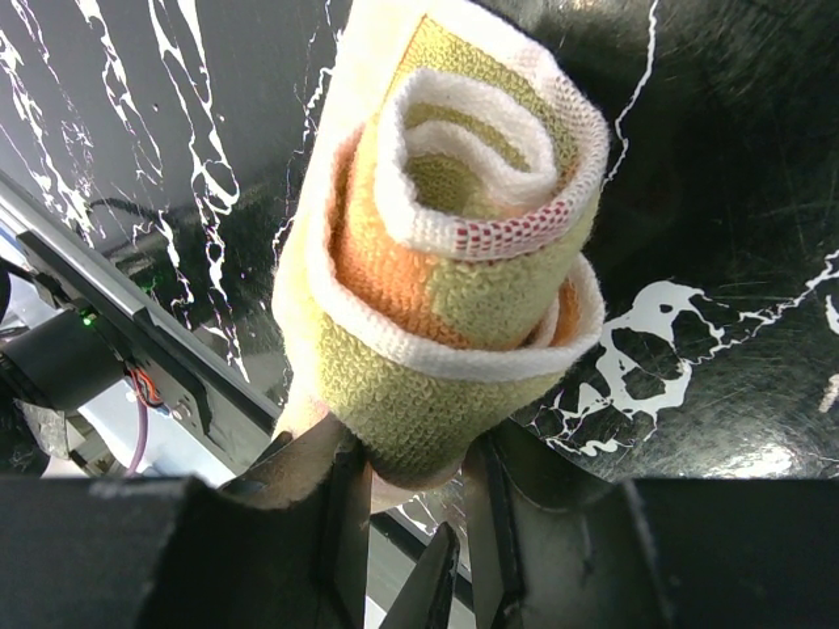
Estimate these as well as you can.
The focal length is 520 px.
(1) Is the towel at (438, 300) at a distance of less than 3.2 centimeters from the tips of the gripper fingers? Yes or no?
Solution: no
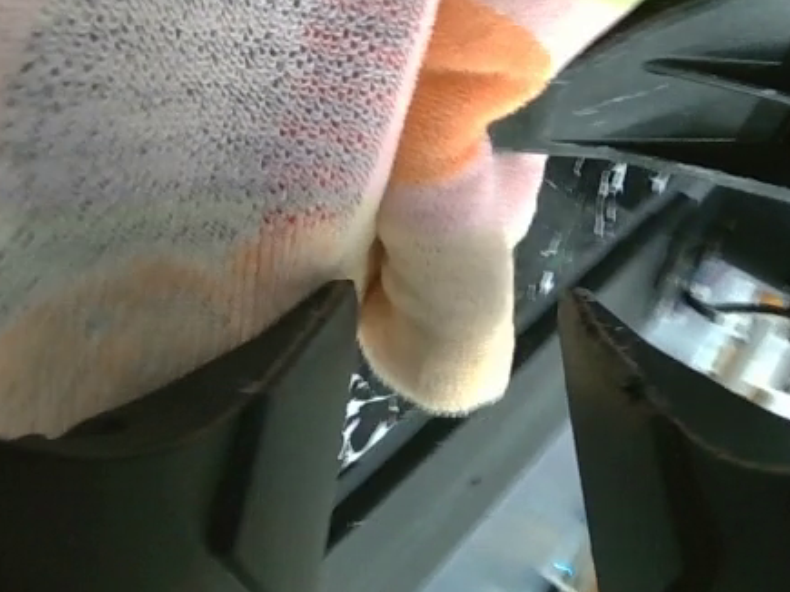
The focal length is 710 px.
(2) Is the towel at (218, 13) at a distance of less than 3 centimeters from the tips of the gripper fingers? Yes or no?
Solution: no
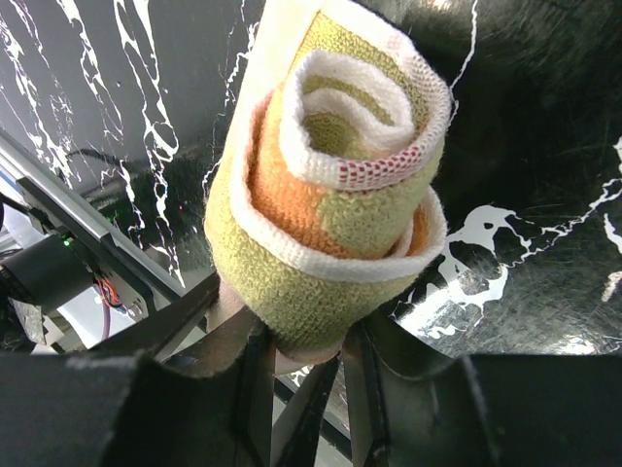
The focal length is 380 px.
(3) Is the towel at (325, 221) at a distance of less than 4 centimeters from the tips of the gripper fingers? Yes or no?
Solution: no
